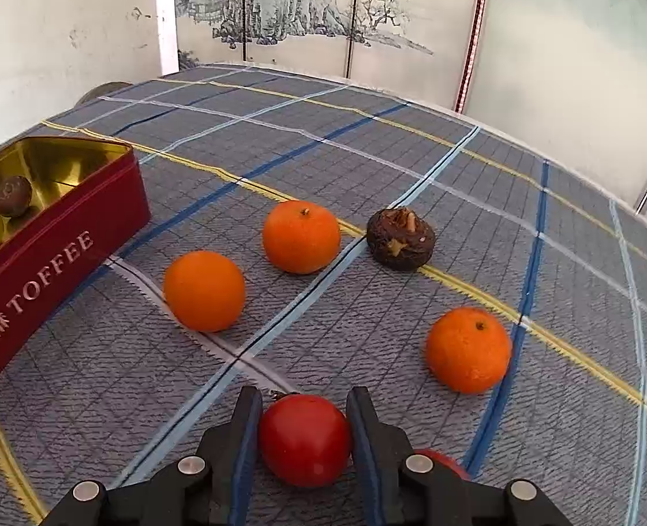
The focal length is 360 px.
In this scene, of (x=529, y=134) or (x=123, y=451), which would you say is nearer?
(x=123, y=451)

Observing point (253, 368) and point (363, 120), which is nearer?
point (253, 368)

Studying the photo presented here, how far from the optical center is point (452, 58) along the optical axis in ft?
2.37

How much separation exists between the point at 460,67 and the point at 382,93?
1.281 feet

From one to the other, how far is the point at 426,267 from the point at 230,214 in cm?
12.3

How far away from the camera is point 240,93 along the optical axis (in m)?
0.44

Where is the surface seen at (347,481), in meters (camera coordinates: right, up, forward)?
(0.009, -0.075, 0.106)

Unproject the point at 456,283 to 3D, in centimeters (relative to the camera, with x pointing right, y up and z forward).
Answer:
(7.5, -1.0, 19.0)

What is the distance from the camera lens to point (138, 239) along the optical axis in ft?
0.64

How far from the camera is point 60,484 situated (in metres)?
0.09

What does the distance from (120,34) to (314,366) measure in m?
1.86

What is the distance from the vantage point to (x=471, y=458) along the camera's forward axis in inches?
4.53

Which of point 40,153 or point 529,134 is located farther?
point 529,134

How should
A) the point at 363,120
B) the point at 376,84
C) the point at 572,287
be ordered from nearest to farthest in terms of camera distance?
1. the point at 572,287
2. the point at 363,120
3. the point at 376,84

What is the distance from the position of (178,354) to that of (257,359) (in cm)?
3.5

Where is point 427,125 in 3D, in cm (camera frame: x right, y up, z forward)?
(12.8, 17.1, 39.9)

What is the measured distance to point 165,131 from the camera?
12.91 inches

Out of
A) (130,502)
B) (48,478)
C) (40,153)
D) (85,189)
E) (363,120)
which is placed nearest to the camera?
(130,502)

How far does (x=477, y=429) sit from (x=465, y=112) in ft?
2.67

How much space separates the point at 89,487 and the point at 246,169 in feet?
0.80

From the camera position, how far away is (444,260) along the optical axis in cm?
20.3

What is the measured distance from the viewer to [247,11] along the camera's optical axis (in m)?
1.13

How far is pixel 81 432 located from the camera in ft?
0.34
